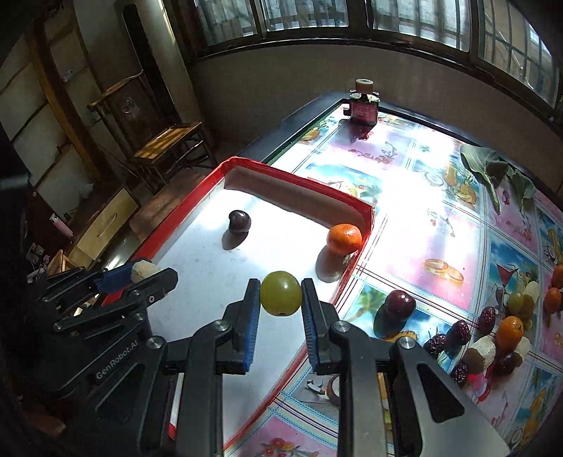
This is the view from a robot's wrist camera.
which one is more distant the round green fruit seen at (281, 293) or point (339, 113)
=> point (339, 113)
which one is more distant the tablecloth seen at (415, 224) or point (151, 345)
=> the tablecloth seen at (415, 224)
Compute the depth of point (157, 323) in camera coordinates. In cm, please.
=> 19.4cm
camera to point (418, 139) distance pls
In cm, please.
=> 31.6cm
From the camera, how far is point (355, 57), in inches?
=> 30.0in
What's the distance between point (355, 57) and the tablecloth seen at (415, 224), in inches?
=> 40.8in
